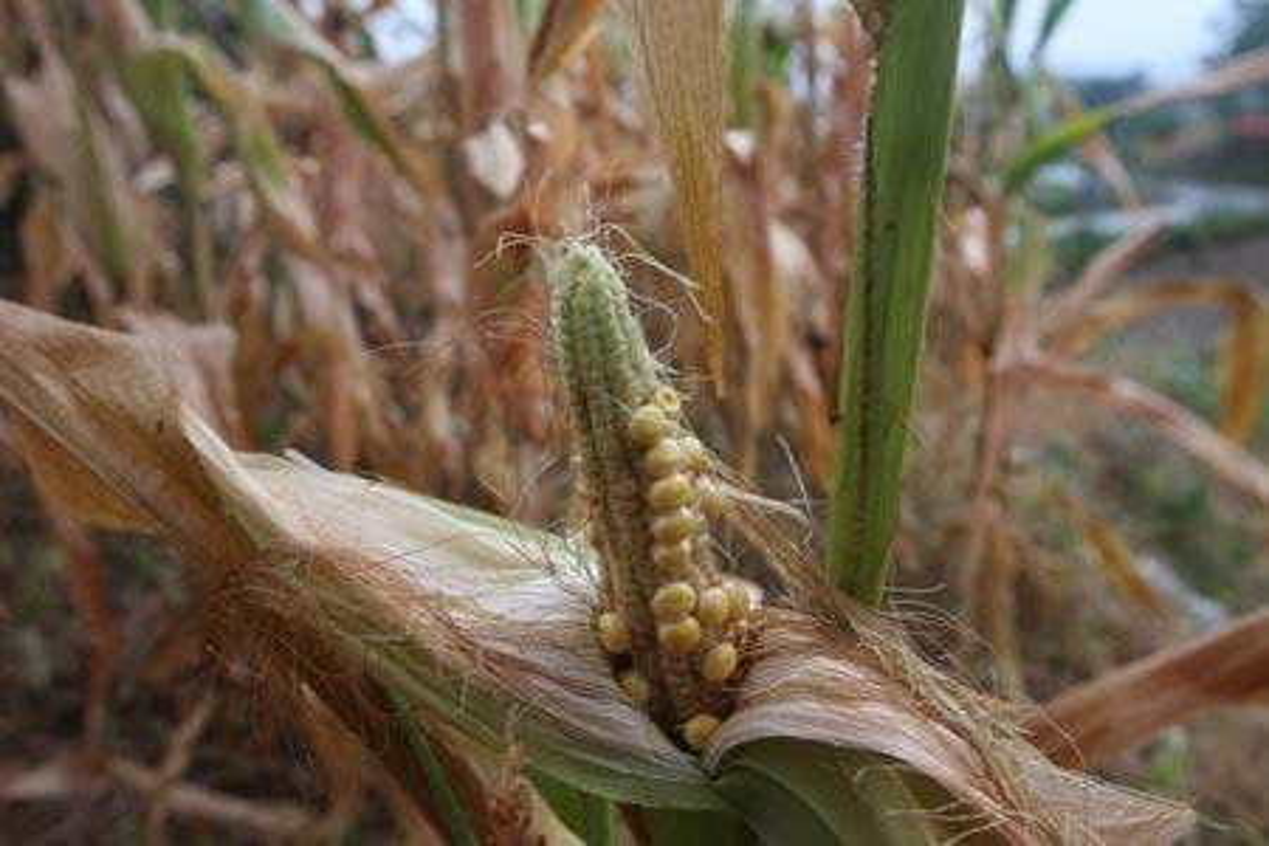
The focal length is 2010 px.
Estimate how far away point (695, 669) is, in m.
0.501
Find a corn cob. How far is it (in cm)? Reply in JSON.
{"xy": [647, 509], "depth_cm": 48.6}
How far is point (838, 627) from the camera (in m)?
0.509
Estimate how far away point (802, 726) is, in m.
0.487
